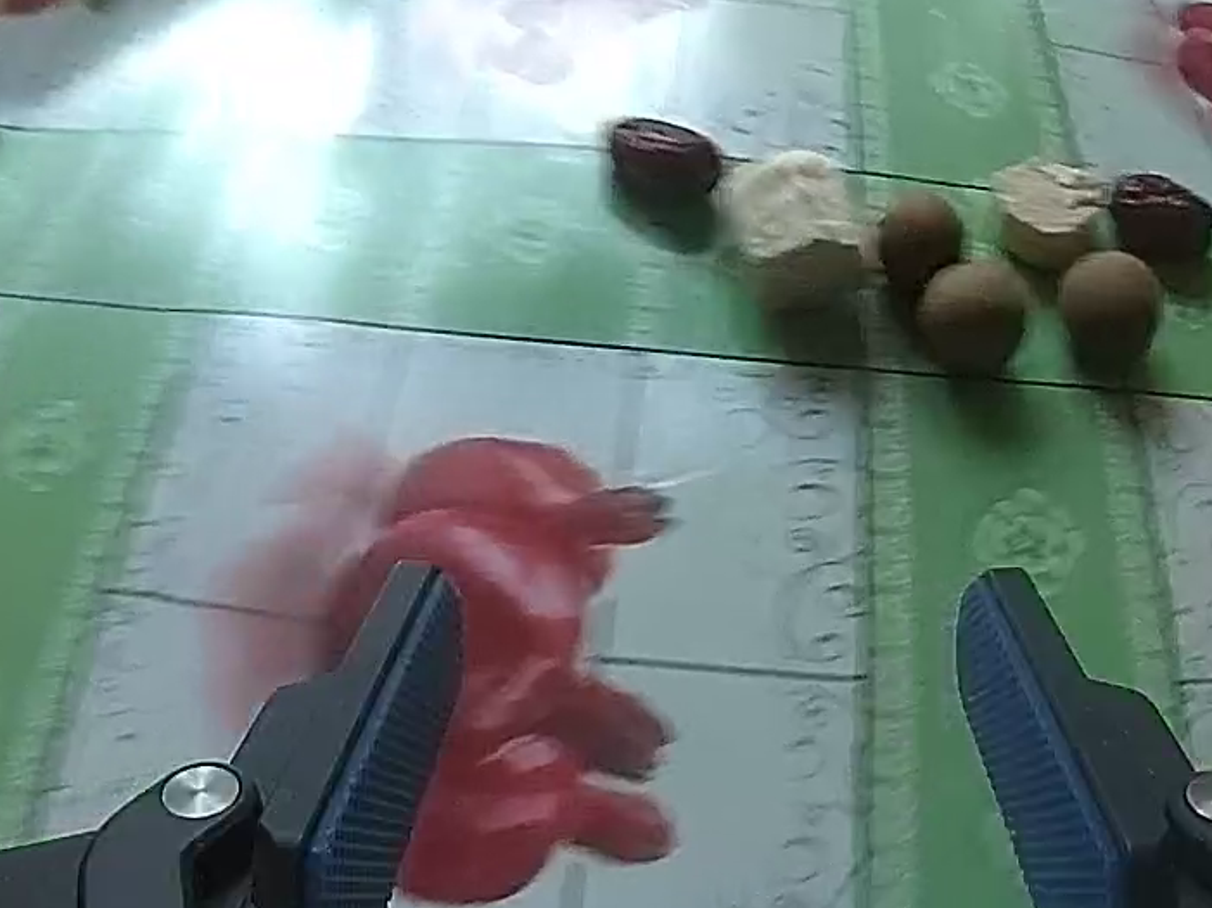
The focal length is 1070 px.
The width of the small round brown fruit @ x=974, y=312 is 22 millimeters.
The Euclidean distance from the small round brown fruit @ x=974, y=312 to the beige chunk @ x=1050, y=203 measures 46 millimeters.
